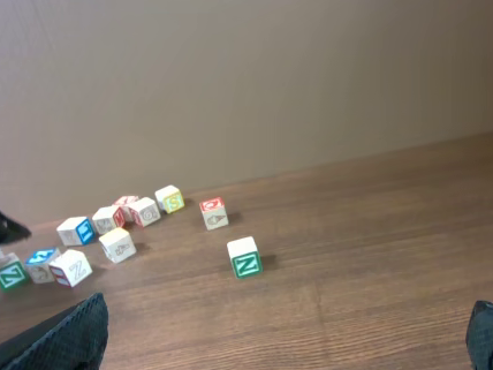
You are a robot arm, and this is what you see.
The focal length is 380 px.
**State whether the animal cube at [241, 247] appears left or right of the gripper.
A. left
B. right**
A

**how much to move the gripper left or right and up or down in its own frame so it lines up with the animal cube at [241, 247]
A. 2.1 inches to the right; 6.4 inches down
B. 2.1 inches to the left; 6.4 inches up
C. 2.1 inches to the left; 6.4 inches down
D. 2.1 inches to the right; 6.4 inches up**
C

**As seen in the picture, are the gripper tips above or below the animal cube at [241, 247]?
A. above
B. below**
B

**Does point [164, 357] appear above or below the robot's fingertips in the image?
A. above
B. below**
B

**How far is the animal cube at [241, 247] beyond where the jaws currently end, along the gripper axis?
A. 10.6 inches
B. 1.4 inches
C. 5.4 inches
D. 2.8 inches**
A

